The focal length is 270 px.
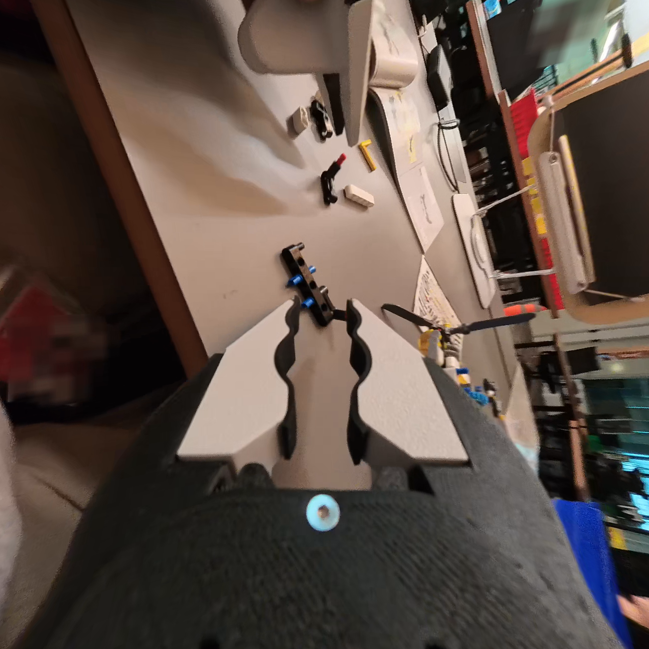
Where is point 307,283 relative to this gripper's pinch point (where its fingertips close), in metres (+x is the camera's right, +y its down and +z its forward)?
(-0.011, -0.011, 0.015)

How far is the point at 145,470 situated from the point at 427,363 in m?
0.082

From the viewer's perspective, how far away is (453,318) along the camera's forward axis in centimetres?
38.8

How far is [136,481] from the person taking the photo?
0.190ft

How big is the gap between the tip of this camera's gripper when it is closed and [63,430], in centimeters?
21.0

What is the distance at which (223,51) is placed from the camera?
0.158 metres

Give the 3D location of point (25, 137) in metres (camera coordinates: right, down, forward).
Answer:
(-0.176, -0.110, 0.161)

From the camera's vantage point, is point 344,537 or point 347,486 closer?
point 344,537

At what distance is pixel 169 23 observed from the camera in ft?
0.441

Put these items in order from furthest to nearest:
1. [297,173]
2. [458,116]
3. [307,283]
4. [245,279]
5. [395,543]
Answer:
[458,116] > [297,173] > [307,283] > [245,279] > [395,543]

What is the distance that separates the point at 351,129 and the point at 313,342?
0.134m

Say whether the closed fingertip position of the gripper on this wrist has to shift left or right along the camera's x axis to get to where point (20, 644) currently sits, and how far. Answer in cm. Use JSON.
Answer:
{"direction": "left", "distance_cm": 4.4}

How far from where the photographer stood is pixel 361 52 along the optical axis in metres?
0.135

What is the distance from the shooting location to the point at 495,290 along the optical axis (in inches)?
25.60

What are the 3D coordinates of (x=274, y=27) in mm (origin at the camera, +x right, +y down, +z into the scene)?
(-23, -135, 124)

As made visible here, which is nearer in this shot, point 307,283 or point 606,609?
point 307,283

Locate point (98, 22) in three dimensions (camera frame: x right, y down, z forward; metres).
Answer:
(-0.092, -0.123, 0.111)

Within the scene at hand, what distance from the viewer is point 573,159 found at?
38.8 cm

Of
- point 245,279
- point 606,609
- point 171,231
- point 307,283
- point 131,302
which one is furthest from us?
point 606,609

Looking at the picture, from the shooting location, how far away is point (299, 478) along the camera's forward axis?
0.148m

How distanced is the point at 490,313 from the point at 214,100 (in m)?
0.601

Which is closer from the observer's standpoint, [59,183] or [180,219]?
[180,219]

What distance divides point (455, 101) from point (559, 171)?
1.785 meters

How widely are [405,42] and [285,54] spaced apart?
0.295 meters

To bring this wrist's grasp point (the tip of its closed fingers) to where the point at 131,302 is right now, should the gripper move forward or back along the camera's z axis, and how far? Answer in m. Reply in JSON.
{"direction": "forward", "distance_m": 0.063}

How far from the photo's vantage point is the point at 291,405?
76mm

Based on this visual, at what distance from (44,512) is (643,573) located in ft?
14.274
